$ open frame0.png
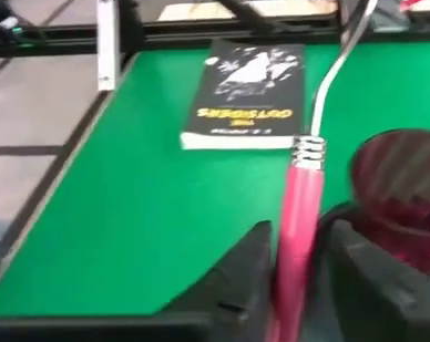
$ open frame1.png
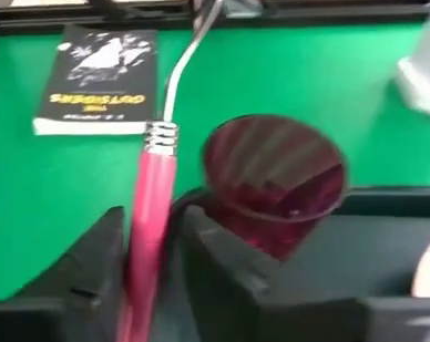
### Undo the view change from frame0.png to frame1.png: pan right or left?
left

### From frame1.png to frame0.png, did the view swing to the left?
yes

